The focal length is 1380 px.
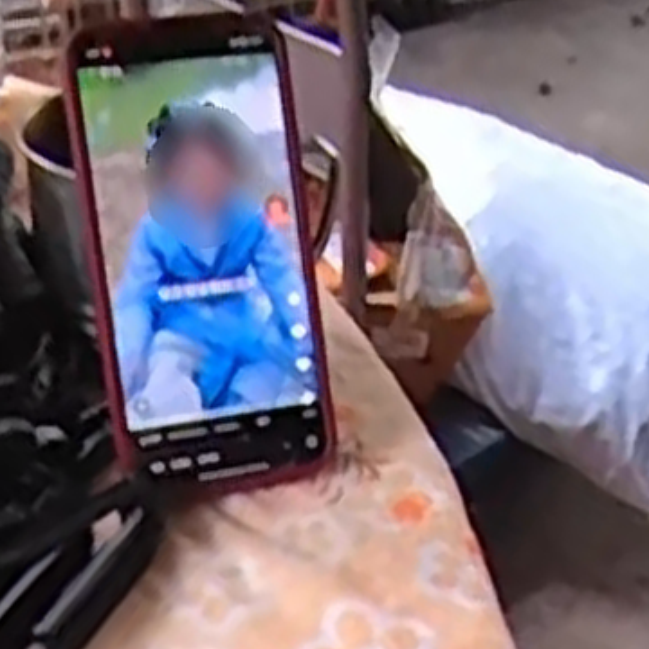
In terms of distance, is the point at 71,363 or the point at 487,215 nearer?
the point at 71,363

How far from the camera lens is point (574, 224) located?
1.560m

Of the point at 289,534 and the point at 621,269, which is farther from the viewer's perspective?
the point at 621,269

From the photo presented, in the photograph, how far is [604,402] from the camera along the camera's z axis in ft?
4.814

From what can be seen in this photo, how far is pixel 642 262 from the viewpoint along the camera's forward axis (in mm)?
1530

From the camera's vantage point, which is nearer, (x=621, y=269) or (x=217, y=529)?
(x=217, y=529)

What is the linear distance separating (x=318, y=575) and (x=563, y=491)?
110.4cm

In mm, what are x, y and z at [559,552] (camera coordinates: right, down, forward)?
(259, 251, 1510)

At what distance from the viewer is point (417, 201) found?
4.279ft

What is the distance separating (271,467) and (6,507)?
0.320 feet

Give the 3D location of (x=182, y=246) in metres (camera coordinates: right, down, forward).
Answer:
(-0.048, -0.027, 0.473)

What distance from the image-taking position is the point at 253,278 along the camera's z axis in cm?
48.0

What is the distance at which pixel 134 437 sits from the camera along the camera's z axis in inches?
18.62

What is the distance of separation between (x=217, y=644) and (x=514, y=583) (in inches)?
44.51

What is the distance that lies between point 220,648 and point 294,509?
0.071 metres

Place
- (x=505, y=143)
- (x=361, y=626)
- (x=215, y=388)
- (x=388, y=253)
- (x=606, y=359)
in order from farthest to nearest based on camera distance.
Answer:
1. (x=505, y=143)
2. (x=606, y=359)
3. (x=388, y=253)
4. (x=215, y=388)
5. (x=361, y=626)

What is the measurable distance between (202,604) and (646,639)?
1101 mm

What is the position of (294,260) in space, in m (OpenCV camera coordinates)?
(-0.011, -0.022, 0.487)

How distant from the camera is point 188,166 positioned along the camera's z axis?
474 millimetres

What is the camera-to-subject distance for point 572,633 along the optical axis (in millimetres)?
1431

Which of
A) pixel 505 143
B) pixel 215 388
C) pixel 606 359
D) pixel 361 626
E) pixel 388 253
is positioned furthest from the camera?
pixel 505 143

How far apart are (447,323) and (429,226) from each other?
10.2 centimetres

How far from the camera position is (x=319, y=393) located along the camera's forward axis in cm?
49.1
